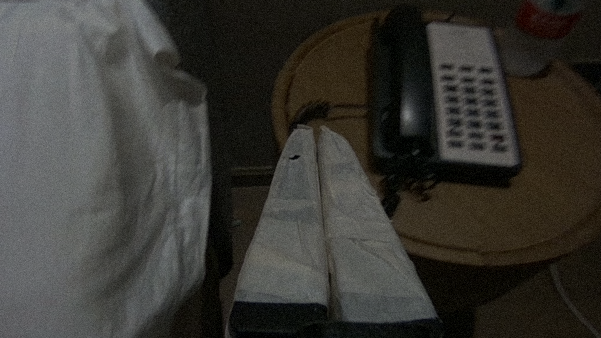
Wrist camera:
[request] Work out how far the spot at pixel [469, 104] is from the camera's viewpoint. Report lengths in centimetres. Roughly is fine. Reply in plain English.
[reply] The camera is 43 centimeters from the spot at pixel [469, 104].
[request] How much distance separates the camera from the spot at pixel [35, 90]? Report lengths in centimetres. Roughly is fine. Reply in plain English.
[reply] That's 31 centimeters.
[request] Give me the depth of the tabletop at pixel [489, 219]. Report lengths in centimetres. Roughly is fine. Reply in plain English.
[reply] The camera is 39 centimeters from the tabletop at pixel [489, 219].
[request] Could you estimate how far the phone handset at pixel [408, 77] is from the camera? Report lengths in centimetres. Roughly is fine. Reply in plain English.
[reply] Roughly 41 centimeters.
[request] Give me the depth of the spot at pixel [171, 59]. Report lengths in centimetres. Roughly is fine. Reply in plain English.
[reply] That's 35 centimeters.
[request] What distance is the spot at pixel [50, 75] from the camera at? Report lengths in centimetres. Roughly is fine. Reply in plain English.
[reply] Its depth is about 32 centimeters.
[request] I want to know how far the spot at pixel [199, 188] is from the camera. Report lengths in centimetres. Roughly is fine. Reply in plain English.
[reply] Roughly 41 centimeters from the viewpoint.
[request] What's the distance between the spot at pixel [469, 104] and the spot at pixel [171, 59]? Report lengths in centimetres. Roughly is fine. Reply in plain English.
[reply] Estimated: 32 centimeters.
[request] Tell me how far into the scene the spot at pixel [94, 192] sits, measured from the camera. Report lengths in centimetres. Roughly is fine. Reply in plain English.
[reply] Estimated at 31 centimeters.
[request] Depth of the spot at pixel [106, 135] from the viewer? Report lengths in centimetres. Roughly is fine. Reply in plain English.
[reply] Around 32 centimeters.
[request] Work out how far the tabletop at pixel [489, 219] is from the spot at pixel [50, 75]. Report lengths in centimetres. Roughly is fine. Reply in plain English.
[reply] ~43 centimeters
